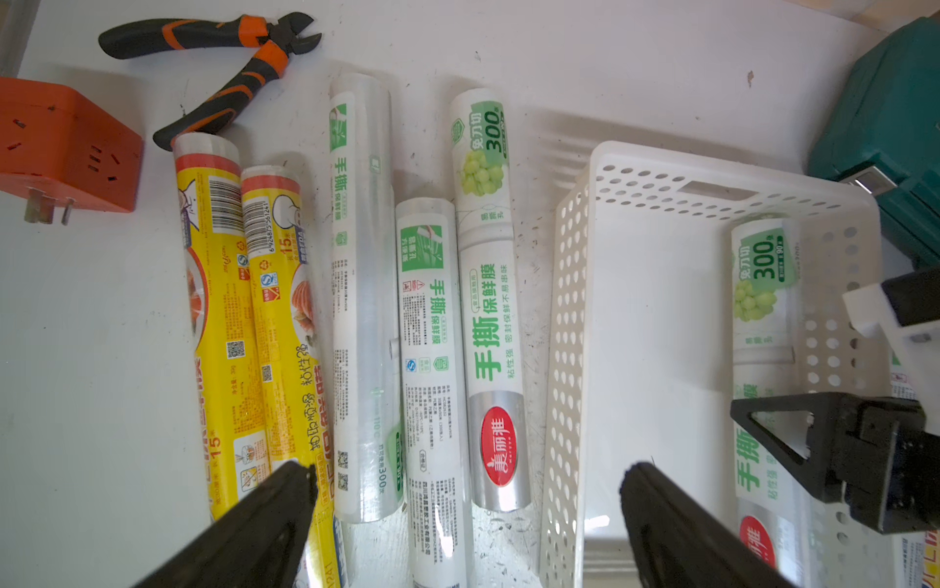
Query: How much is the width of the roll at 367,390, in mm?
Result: 44
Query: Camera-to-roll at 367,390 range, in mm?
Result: 226
